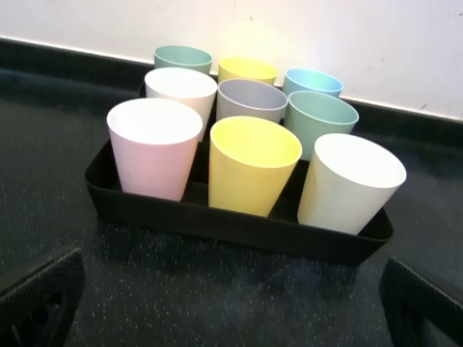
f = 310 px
Distance from the tray at column 232, row 226 to the cream cup at column 349, row 181? -> around 0.099 metres
What is the depth value of the cream cup at column 349, row 181? -> around 0.231 metres
How much is the width of the pink cup at column 153, row 145? -> around 0.066 metres
So how far away from us is the pink cup at column 153, row 145 in this picture? -> around 0.231 metres
Tell me how far into the scene the tray sits, measured from the camera. -> around 0.264 metres
